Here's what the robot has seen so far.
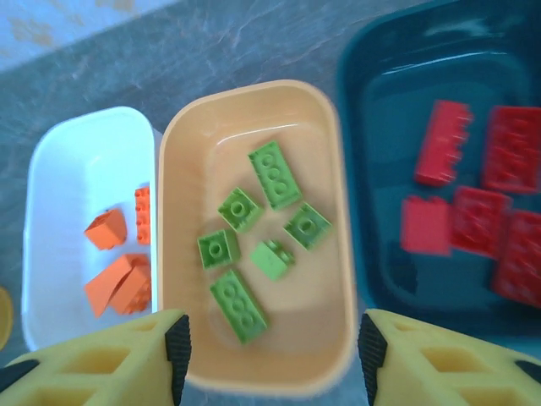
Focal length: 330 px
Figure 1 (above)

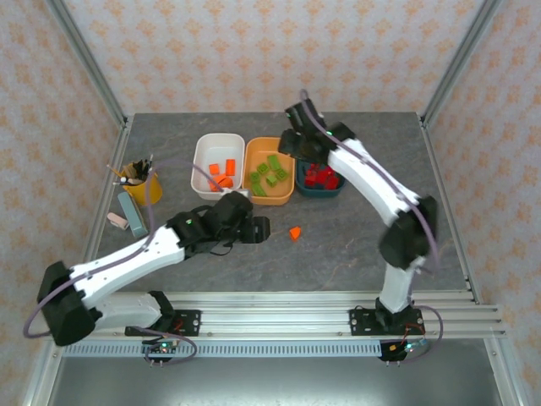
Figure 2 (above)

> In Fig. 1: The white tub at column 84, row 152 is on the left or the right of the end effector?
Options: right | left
left
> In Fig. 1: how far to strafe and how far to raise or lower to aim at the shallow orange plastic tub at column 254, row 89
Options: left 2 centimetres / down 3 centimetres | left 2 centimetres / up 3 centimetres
left 2 centimetres / up 3 centimetres
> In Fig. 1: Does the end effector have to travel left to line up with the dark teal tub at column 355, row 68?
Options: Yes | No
No
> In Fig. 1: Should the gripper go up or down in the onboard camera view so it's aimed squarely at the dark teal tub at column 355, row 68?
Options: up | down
up
